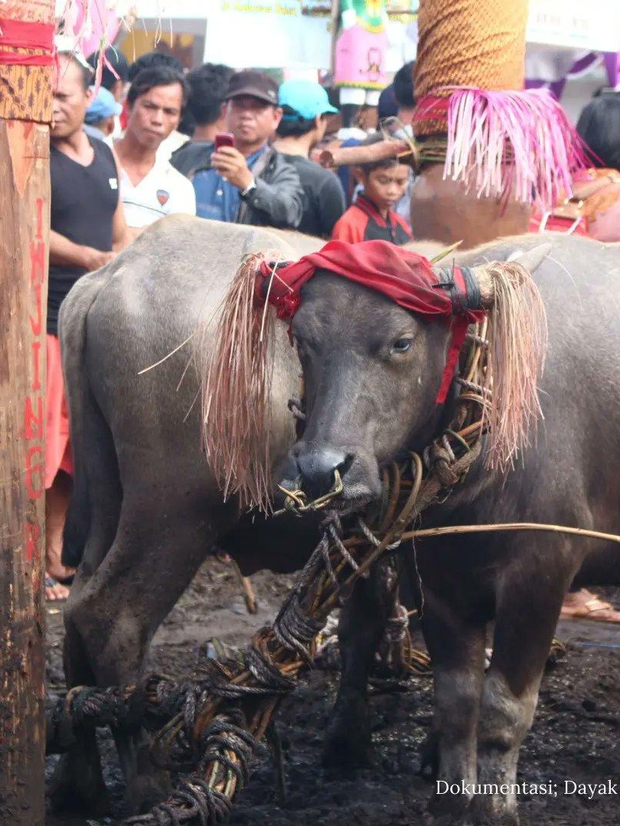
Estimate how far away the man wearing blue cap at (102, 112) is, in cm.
764.5
